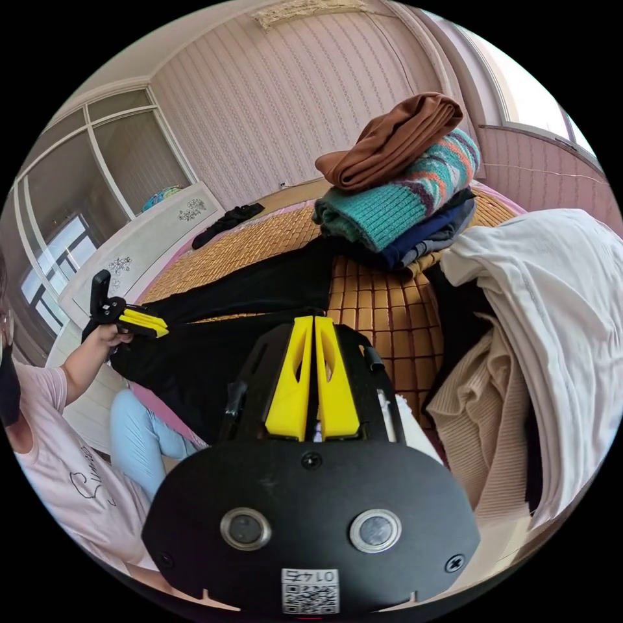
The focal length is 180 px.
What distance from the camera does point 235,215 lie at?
100.8cm

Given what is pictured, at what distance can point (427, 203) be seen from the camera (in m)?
0.181

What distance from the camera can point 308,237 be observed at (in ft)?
1.618

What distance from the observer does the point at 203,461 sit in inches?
1.58

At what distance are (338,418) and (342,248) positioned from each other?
342 mm

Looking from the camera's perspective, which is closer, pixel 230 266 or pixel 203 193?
pixel 230 266

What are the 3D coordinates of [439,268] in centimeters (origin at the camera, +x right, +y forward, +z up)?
(14.5, 17.4, 5.8)

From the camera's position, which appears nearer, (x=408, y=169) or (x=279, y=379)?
(x=279, y=379)

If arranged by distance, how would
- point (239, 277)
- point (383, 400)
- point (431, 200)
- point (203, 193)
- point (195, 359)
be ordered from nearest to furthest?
1. point (383, 400)
2. point (431, 200)
3. point (195, 359)
4. point (239, 277)
5. point (203, 193)

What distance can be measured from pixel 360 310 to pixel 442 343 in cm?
12.0

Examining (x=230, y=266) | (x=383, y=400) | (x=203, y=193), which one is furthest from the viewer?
(x=203, y=193)

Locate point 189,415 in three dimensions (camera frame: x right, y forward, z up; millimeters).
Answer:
(-205, 239, -162)

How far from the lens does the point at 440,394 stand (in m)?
0.107

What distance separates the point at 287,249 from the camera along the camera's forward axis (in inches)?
19.00

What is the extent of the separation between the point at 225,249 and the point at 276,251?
37.2 centimetres

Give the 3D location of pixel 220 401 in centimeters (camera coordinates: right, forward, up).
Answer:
(-13.7, 23.5, -12.3)

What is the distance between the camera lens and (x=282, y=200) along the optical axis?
1032mm

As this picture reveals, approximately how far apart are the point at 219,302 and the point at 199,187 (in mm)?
1937

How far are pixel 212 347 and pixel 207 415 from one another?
129 millimetres

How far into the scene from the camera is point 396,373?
7.19 inches

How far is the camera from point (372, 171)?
0.177 metres

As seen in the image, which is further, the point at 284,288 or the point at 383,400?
the point at 284,288

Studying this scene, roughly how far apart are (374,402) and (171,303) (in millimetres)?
729
